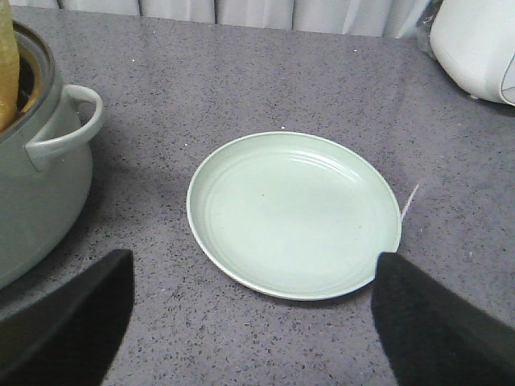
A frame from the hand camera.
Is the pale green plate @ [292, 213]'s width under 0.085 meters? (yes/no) no
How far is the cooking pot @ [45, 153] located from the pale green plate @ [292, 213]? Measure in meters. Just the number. 0.22
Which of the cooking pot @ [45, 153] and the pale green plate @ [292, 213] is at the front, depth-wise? cooking pot
